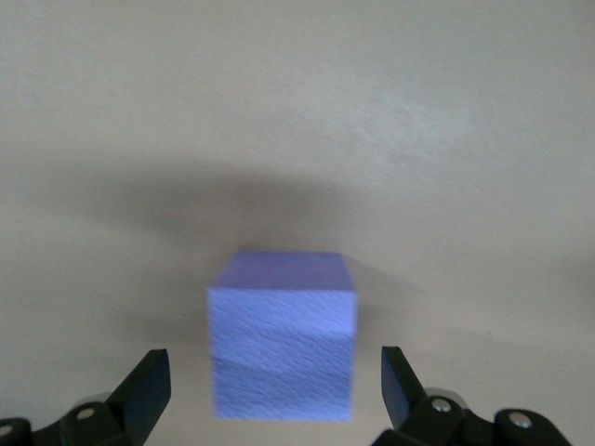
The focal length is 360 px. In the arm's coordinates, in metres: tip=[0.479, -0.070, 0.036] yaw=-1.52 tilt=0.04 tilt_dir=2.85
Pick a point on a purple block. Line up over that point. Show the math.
Purple block: pixel (284, 334)
Where the gripper would land: (276, 355)
Gap right in the image ≈ 0.004 m
Gap up in the image ≈ 0.018 m
Image right, in the arm's axes = (cos(yaw), sin(yaw)) = (cos(-1.52), sin(-1.52)) = (0.051, -0.999)
Image up, in the arm's axes = (-sin(yaw), cos(yaw)) = (0.999, 0.051)
Move = gap right × image right + gap up × image up = 0.004 × (0.051, -0.999) + 0.018 × (0.999, 0.051) = (0.018, -0.003) m
Target = tip + move = (0.479, -0.070) + (0.018, -0.003) = (0.497, -0.073) m
Distance to move = √(0.018² + (-0.003)²) = 0.018 m
Already lined up (within 0.02 m)? 0.018 < 0.02, so yes
